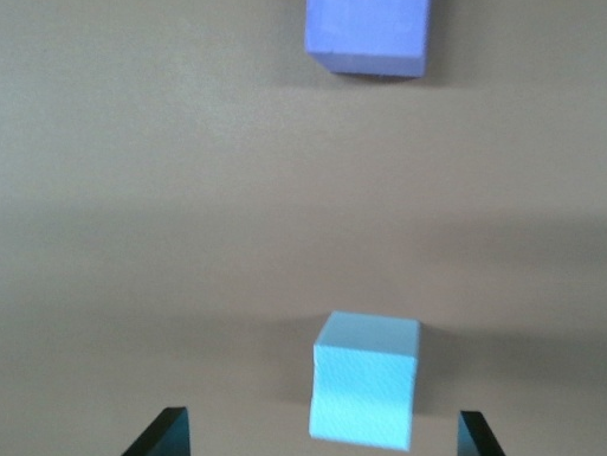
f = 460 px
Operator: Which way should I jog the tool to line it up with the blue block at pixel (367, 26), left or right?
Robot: right
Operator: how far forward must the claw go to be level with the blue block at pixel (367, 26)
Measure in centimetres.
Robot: about 8.4 cm
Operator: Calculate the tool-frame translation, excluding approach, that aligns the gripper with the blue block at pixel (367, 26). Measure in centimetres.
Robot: right: 1.6 cm, up: 16.5 cm
